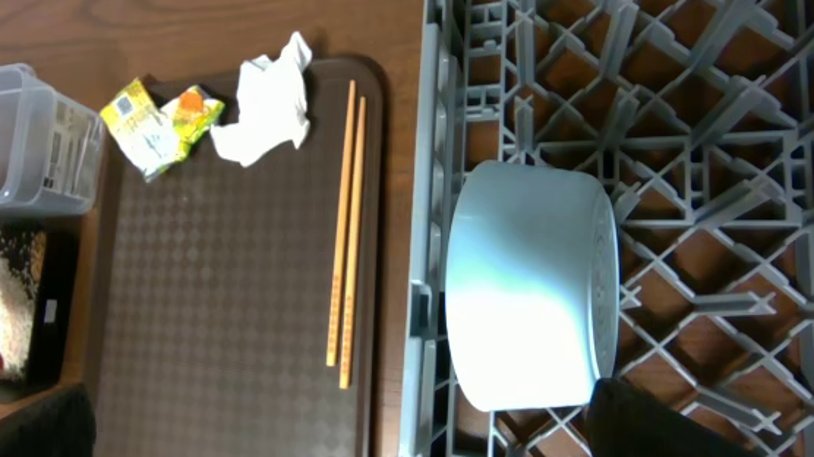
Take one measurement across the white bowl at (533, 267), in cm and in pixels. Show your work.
True size ≈ 9.8 cm
Opposite edges: (532, 167), (532, 406)
Size in the image = 406 − 167 = 239 px
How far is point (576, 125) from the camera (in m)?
0.332
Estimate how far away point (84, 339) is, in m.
0.486
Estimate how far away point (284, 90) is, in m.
0.408
